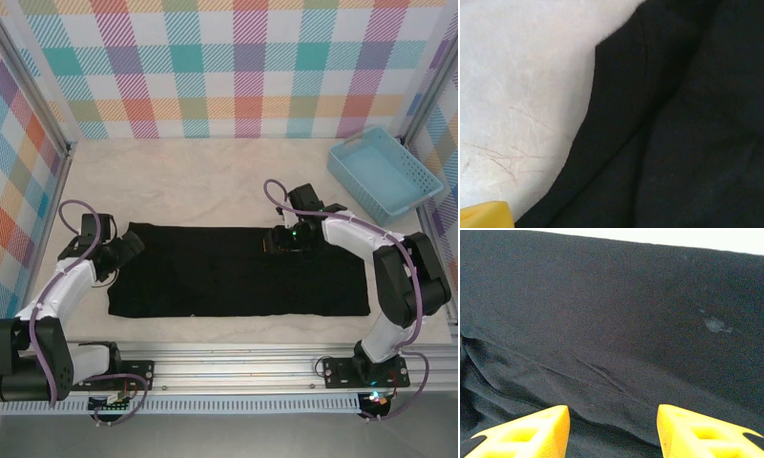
Aligning the TCP with the black cloth at (725, 118) requires a shift to the right.
Counting only the direction the gripper points, the black cloth at (725, 118) is ahead of the jaw tips by 6.8 cm.
